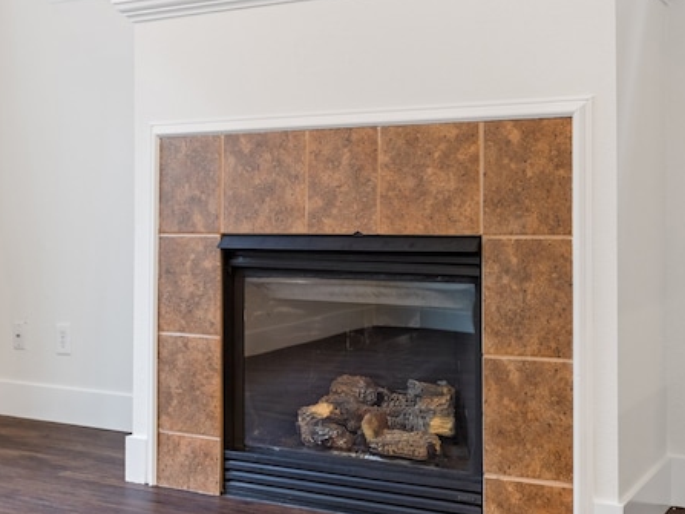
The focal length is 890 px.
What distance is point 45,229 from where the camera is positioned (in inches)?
144

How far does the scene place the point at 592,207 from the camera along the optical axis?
209 centimetres

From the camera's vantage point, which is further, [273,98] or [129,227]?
[129,227]

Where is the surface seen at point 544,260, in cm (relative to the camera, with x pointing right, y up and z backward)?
(49, -1, -214)

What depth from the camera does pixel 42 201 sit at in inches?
144

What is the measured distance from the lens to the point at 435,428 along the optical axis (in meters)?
2.36

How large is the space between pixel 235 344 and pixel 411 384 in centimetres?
55

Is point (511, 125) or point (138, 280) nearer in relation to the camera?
point (511, 125)

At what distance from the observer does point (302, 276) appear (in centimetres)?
253

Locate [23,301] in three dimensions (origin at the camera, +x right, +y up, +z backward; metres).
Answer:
(-1.31, -0.18, -3.73)

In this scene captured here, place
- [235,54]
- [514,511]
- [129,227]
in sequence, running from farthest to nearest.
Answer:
[129,227] → [235,54] → [514,511]

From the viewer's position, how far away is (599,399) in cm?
209

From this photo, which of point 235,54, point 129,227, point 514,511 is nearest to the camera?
point 514,511

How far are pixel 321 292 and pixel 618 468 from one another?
36.4 inches

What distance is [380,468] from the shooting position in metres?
2.38

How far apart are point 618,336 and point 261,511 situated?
107cm

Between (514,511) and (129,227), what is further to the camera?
(129,227)

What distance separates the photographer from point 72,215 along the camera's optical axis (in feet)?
11.7

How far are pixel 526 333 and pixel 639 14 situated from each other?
2.84 ft

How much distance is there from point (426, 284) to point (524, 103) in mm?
532

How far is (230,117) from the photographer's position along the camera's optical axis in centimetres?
260

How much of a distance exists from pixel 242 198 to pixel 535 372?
0.96 m

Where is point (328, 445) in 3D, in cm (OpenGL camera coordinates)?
(-4, -53, -251)
